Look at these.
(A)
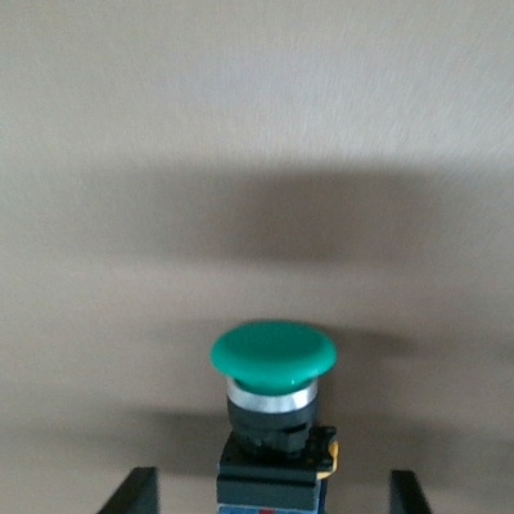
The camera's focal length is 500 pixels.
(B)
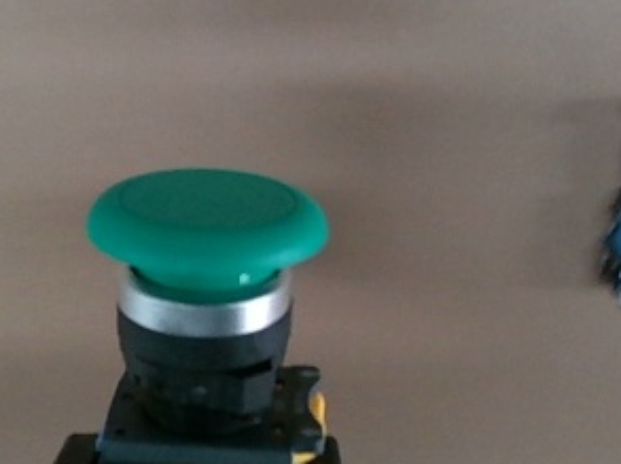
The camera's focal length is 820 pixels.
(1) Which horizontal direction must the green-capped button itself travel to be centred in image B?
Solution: Right
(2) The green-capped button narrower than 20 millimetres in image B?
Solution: No
